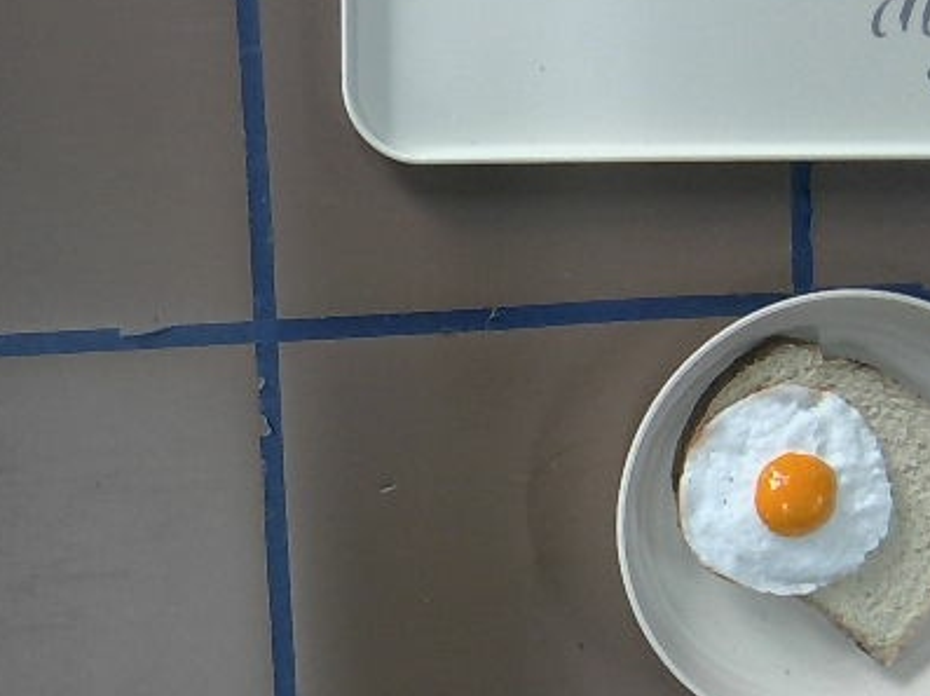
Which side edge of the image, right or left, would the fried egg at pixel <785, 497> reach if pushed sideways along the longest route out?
left
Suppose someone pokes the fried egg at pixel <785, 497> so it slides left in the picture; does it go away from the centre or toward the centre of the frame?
toward the centre
